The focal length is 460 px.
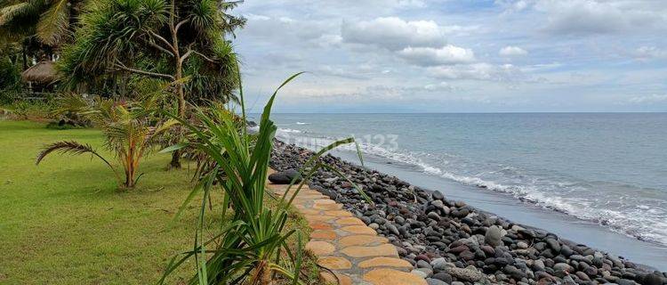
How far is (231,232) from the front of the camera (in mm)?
2055

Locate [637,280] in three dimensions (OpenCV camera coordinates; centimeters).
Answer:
(263, 120, 400)

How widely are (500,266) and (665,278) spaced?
4.56ft

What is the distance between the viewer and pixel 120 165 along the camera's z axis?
25.6ft

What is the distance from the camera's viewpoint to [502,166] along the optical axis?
538 inches

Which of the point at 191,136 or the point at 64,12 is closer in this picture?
the point at 191,136

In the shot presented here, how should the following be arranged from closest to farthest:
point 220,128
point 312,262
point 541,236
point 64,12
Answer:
point 220,128 < point 312,262 < point 541,236 < point 64,12

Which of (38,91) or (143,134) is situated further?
(38,91)

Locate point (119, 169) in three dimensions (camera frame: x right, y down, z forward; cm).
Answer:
(-339, 43, 731)

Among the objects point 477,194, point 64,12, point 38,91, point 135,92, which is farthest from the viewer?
point 38,91

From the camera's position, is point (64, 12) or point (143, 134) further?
point (64, 12)

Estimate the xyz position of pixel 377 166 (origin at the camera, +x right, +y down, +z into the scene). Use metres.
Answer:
(1.25, 0.67, 13.16)

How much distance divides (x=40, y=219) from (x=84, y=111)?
1502mm

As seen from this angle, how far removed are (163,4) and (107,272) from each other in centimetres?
474

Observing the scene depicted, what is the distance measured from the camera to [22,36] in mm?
17812

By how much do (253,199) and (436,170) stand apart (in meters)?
10.8

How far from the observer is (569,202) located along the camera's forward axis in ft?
26.5

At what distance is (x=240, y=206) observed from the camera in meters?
2.04

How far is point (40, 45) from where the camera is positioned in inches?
830

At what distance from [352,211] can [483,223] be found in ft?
5.17

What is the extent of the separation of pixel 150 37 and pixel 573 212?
699cm

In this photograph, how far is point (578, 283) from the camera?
149 inches

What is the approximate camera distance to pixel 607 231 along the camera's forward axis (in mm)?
6125
